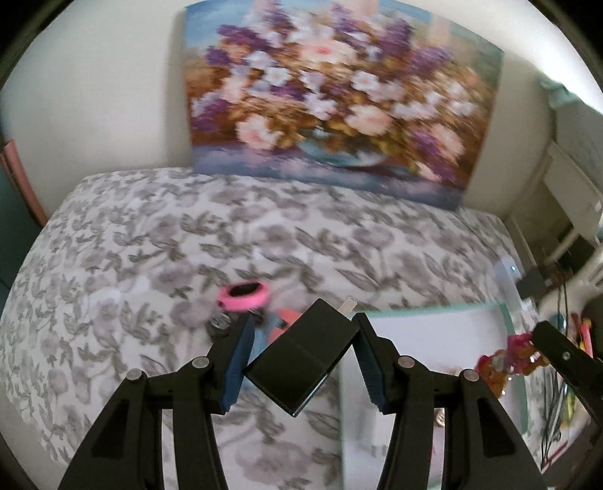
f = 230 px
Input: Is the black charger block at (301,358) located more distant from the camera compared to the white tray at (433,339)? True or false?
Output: false
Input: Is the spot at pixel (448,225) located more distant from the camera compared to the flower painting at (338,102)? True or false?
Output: true
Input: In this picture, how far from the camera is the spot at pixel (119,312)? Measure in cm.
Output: 25.7 cm
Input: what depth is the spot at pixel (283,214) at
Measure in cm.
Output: 38.1 cm
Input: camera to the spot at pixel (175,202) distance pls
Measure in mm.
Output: 395 mm
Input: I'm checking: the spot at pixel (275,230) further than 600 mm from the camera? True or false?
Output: false
